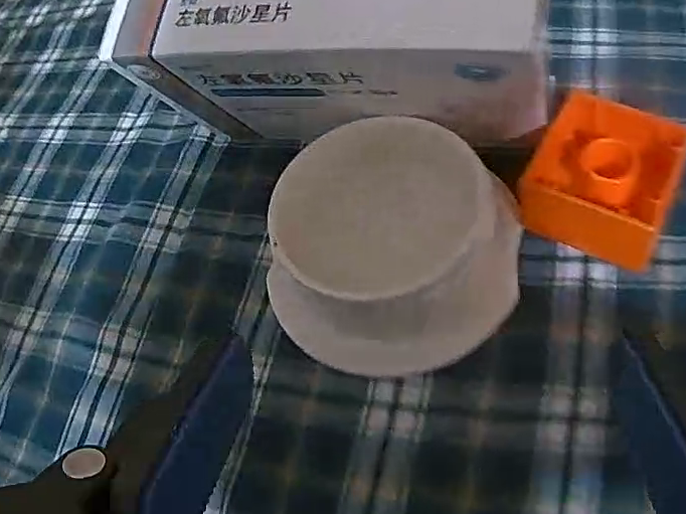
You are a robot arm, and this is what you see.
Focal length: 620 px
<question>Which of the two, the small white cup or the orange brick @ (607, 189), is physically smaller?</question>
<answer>orange brick</answer>
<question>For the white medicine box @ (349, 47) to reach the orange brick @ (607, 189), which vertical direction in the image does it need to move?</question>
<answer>down</answer>
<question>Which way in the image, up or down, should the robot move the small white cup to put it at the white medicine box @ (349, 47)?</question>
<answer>up</answer>
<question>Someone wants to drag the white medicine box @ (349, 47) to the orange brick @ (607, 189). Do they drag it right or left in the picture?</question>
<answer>right</answer>
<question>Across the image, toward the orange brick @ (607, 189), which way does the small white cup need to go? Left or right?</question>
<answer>right</answer>
